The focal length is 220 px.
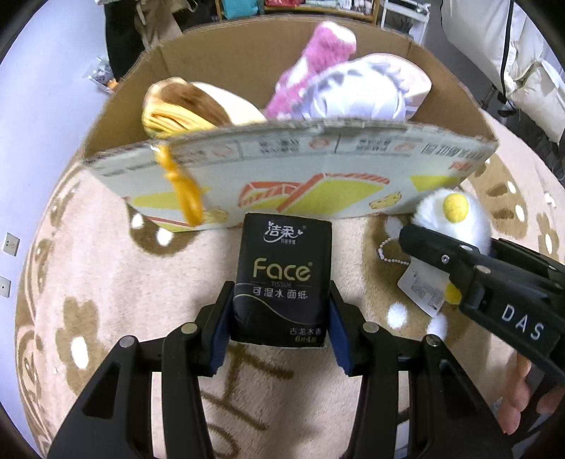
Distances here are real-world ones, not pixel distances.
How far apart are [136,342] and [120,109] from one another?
5.26 inches

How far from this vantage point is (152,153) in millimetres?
73

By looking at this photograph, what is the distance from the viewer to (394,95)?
0.086 meters

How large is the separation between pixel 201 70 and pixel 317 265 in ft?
0.652

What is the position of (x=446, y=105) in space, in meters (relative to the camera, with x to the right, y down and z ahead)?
(0.135, -0.102, 0.115)

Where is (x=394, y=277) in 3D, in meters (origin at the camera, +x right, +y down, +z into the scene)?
(0.094, 0.038, 0.158)

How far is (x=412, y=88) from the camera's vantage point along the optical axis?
11.8cm

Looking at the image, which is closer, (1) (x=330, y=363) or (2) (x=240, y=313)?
(2) (x=240, y=313)

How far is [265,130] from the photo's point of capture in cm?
7.2

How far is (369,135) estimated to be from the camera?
77 millimetres

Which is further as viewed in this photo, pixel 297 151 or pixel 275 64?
pixel 275 64

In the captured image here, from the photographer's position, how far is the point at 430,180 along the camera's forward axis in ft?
0.378

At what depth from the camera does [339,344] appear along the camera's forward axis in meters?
0.079

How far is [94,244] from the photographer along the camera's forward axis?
16.9 centimetres

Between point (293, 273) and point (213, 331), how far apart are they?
4.4cm

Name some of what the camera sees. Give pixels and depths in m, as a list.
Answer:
- bread-shaped plush (185,103): 0.080 m
- cardboard box (300,170): 0.101 m
- yellow clip (187,198): 0.088 m
- pink plush (318,60): 0.116 m

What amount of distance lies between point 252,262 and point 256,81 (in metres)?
0.181

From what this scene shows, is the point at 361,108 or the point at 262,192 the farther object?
the point at 262,192
